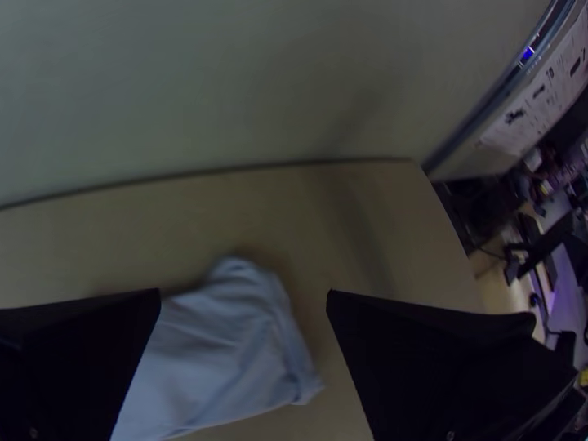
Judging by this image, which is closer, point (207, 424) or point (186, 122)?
point (207, 424)

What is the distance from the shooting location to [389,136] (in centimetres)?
65.3

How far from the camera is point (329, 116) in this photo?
507 millimetres

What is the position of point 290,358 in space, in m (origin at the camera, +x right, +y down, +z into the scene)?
(0.001, 0.207, 0.391)

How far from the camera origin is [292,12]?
0.948ft

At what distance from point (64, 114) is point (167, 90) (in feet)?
0.480

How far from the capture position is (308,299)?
45.3 centimetres

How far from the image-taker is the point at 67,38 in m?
0.181

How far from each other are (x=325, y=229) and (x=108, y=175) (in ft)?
1.332

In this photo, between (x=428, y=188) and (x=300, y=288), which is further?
(x=428, y=188)

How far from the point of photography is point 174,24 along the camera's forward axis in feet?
0.795

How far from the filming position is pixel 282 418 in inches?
13.36

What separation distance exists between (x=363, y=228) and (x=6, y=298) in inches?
26.20

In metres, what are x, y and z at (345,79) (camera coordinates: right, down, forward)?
(0.097, -0.238, 0.435)

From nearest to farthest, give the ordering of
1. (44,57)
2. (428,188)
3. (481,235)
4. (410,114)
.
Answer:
(44,57) → (410,114) → (428,188) → (481,235)

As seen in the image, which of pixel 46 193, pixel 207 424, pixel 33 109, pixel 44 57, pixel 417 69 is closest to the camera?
pixel 44 57

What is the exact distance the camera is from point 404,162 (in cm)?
80.7

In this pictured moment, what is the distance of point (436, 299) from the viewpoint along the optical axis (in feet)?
1.923

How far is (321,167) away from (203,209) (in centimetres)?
29.0

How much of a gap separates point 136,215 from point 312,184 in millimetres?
350

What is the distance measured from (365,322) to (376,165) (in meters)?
0.696

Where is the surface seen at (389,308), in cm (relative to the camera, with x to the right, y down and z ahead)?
(2.7, 2.4, 7.4)

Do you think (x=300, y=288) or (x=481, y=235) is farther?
(x=481, y=235)
